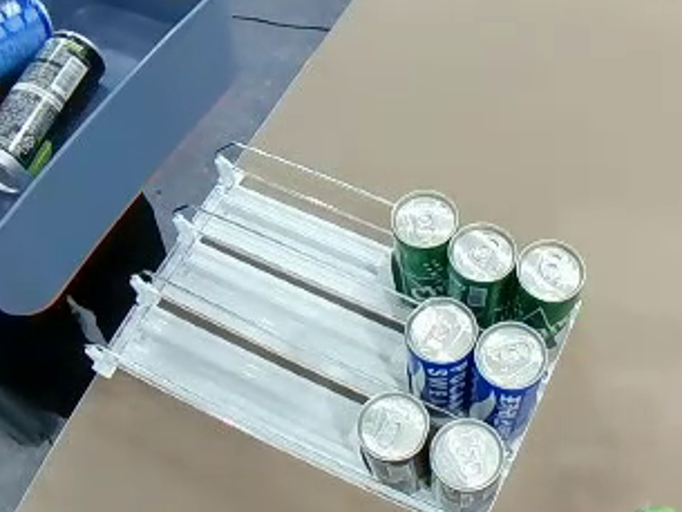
Now find how far the dispenser at (253, 285) is from the blue-grey bin at (130, 106). [centimeters] Number only.
Answer:
26
i need the depth for the blue-grey bin at (130, 106)
[centimeters] Number only.
Answer:
54
Find the depth of the dispenser at (253, 285). [centimeters] Number only.
Answer:
75
Depth comparison between point (376, 135) and point (25, 36): which is farther?
Answer:
point (376, 135)
Can you tell me which is farther away, point (166, 231) or point (182, 419)?
Answer:
point (166, 231)
